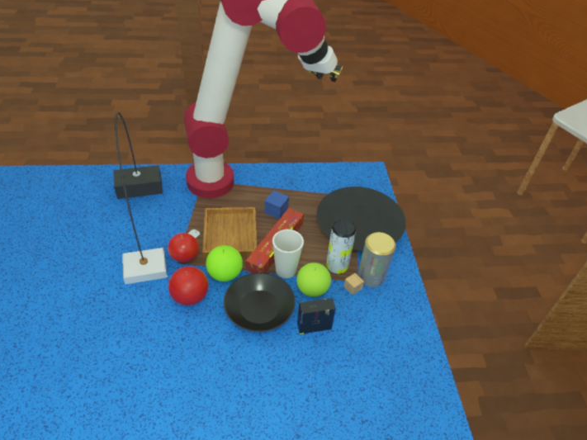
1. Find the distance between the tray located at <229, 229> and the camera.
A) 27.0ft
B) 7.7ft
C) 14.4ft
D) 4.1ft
D
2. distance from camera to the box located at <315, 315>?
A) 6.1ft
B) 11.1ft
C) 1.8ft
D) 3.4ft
D
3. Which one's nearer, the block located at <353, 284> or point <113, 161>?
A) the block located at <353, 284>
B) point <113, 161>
A
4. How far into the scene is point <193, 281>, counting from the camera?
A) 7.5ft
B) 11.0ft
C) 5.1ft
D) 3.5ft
D
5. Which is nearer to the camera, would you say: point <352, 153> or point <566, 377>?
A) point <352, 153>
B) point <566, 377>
B
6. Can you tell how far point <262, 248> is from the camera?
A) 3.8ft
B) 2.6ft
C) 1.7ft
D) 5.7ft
A
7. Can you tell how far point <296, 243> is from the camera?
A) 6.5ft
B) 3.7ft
B
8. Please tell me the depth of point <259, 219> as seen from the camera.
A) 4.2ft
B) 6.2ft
A
